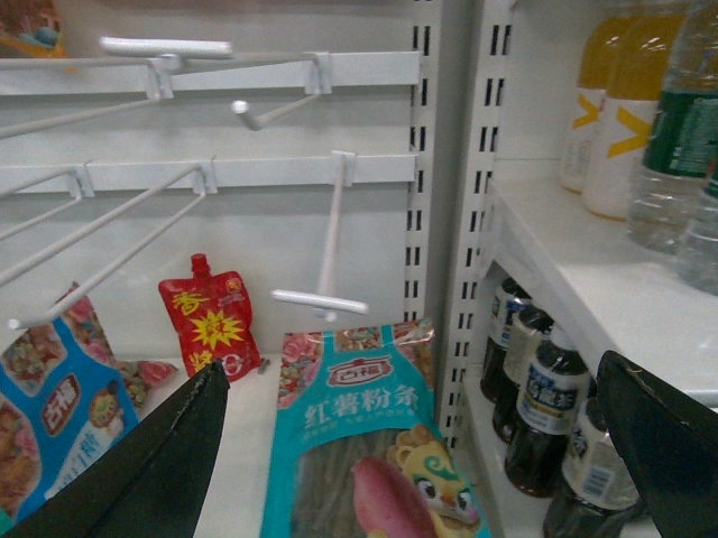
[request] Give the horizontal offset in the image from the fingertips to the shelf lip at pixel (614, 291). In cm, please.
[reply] Right 15.9 cm
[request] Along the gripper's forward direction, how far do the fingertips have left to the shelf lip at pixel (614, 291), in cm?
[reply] About 18.2 cm
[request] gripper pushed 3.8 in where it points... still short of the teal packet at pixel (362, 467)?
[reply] Yes
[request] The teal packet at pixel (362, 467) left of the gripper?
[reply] Yes
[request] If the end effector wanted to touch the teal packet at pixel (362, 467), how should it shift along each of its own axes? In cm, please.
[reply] Left 1.3 cm, down 28.5 cm, forward 18.9 cm
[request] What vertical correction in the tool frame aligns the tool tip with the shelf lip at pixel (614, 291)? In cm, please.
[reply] Down 9.2 cm
